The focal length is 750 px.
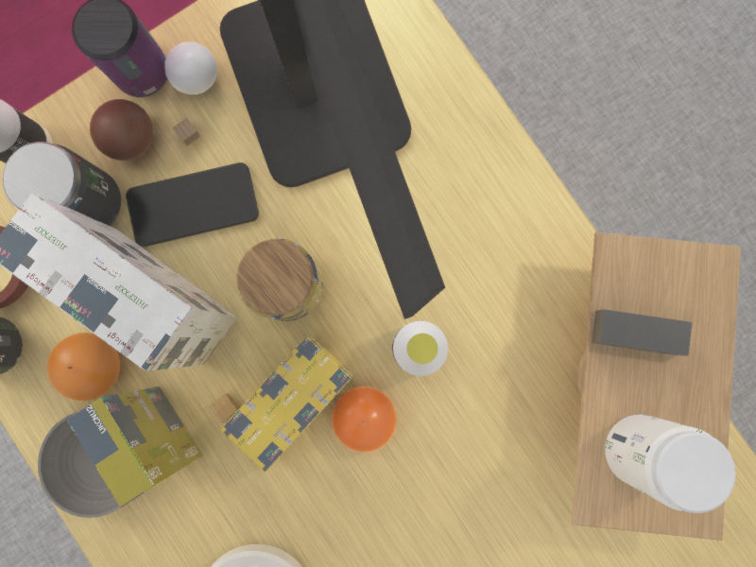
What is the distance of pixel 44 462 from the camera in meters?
0.81

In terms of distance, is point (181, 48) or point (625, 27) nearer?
point (181, 48)

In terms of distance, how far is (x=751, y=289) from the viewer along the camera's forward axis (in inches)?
64.42

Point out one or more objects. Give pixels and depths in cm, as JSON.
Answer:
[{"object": "block", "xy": [642, 332], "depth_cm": 70.7}, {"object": "cube", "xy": [186, 131], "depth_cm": 84.7}]

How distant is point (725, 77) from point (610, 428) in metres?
1.25

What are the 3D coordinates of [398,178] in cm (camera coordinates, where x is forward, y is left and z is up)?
(36.1, -1.0, 5.0)

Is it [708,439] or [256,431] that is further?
[256,431]

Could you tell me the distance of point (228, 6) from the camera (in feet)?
2.88

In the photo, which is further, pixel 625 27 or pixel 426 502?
pixel 625 27

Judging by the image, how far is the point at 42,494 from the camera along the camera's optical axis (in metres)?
1.60

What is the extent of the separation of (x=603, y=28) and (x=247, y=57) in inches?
43.04

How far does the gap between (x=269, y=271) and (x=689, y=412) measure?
0.43 metres

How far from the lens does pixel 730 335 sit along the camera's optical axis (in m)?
0.73

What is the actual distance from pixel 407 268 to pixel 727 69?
152.3 centimetres

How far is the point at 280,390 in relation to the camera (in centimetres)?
76.7

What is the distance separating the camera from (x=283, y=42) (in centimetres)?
67.7

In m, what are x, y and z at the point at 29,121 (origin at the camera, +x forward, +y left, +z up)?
(0.818, 0.377, 0.176)

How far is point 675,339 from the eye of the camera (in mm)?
706
